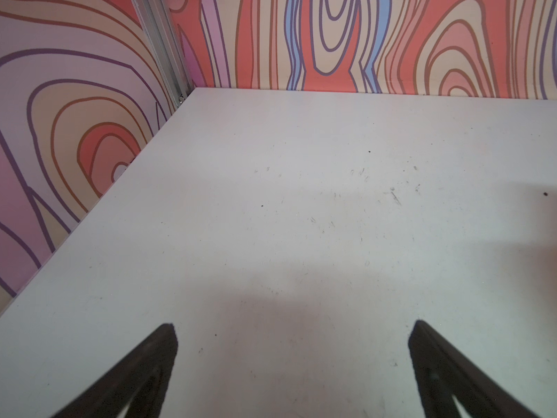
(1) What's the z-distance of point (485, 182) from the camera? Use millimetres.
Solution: 232 mm.
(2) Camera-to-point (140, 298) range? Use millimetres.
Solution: 187 mm.
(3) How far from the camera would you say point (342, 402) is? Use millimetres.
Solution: 137 mm.
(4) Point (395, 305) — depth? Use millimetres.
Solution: 167 mm.
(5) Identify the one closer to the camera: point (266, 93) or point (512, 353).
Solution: Point (512, 353).
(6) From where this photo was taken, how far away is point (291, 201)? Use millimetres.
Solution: 236 mm.
